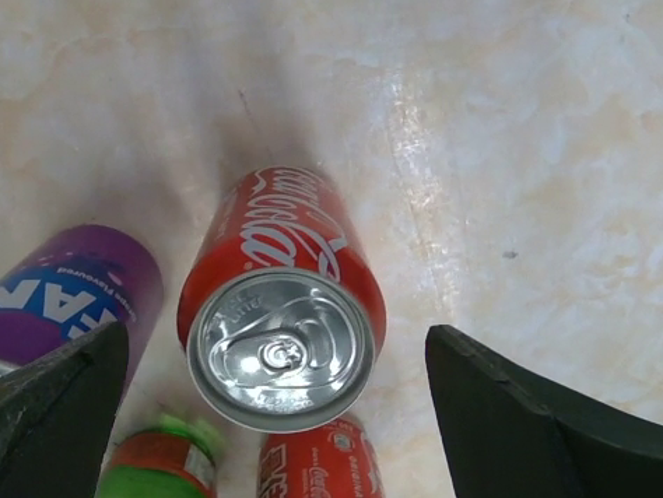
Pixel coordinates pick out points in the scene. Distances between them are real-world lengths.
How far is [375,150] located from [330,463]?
0.150m

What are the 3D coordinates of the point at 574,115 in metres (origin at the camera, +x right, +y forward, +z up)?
(0.110, 0.256, 0.061)

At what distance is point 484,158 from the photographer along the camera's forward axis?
26.0 cm

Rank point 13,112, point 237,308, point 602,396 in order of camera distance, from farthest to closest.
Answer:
point 602,396
point 13,112
point 237,308

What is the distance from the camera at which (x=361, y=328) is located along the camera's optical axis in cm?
15.7

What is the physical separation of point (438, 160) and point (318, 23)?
8.2 cm

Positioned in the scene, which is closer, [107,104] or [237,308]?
[237,308]

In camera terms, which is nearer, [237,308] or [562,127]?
[237,308]

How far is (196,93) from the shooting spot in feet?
0.780

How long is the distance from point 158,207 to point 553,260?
0.195 meters

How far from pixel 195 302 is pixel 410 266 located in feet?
0.469

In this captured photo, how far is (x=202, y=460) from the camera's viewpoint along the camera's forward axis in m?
0.283

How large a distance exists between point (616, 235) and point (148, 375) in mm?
249

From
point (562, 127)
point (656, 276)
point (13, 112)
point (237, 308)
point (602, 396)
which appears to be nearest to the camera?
point (237, 308)

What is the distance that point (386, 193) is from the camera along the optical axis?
0.261m

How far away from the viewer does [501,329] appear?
293 mm

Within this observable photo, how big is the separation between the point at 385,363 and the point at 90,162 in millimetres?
179

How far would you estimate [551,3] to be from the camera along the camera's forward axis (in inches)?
9.39

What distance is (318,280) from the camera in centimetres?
15.3

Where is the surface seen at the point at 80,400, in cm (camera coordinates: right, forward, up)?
(-5.2, 10.9, -3.1)

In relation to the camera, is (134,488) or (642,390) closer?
(134,488)

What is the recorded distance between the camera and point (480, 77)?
9.71 inches

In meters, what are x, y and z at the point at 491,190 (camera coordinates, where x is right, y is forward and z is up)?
(0.075, 0.265, 0.027)
